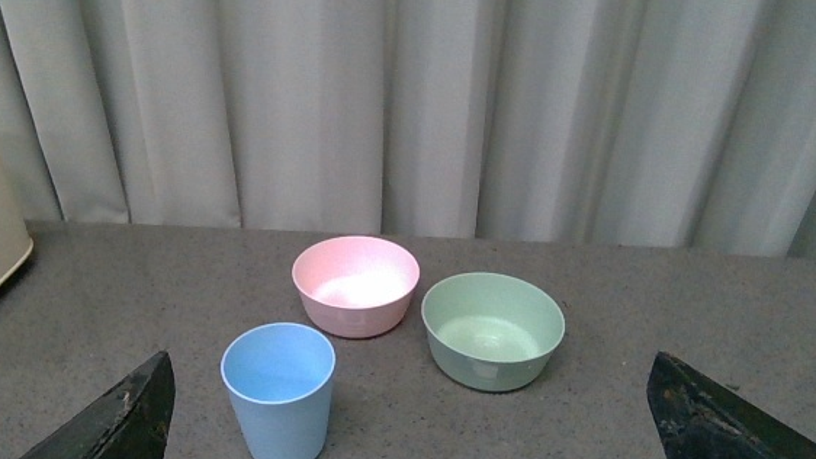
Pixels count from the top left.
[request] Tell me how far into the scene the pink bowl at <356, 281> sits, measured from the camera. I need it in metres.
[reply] approximately 0.609 metres
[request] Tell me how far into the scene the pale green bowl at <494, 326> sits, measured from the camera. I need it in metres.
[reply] approximately 0.543 metres
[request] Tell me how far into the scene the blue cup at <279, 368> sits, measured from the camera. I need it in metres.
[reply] approximately 0.442 metres
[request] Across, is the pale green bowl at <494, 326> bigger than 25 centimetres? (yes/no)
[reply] no
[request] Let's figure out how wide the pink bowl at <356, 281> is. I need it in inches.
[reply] approximately 4.5 inches
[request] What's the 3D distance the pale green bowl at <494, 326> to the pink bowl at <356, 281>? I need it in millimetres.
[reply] approximately 150 millimetres
